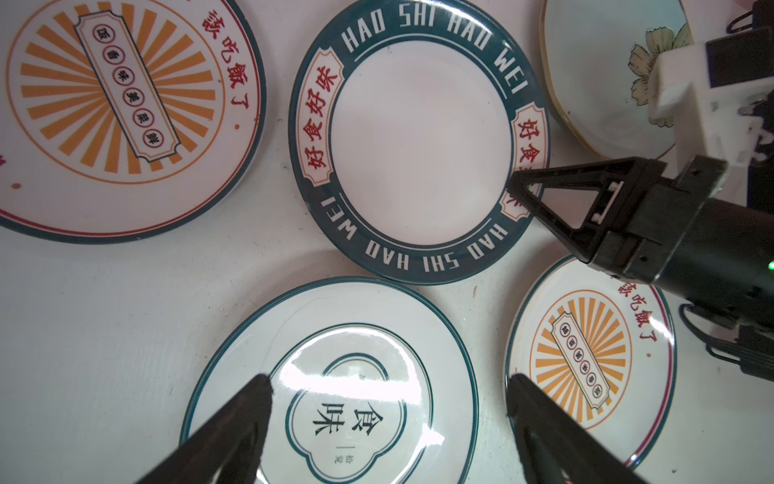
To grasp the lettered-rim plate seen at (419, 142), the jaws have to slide right.
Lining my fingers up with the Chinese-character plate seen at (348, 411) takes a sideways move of 0.030m left.
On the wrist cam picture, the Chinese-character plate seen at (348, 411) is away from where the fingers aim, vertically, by 0.107m down.
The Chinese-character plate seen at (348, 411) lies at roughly 0.198m from the camera.
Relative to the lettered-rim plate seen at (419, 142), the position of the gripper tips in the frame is lower.
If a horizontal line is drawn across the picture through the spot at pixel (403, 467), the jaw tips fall above it.
